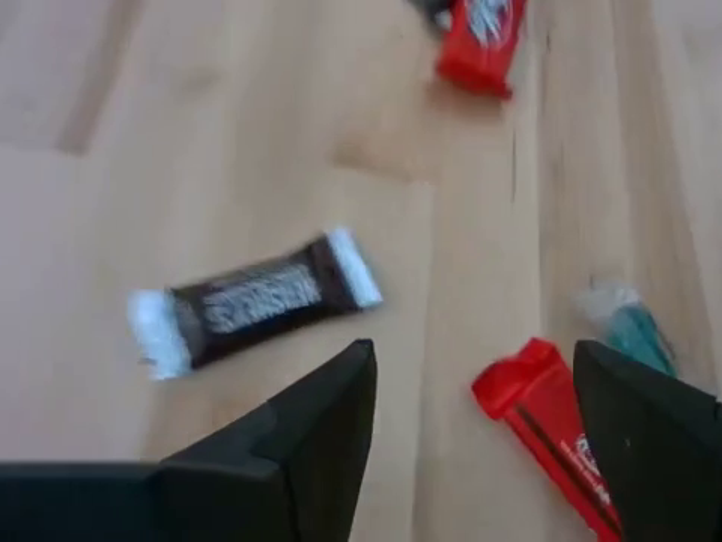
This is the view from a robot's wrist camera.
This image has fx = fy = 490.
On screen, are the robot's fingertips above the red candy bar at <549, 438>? Yes.
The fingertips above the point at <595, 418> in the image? Yes.
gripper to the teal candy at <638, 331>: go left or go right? Right.
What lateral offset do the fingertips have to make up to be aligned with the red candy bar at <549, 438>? Right by 3.0 centimeters.
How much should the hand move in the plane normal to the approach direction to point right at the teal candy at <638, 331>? Right by 6.7 centimeters; down by 2.7 centimeters.
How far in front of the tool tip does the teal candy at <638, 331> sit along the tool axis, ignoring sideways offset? 6.9 centimeters.
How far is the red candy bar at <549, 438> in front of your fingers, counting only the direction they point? 4.2 centimeters.
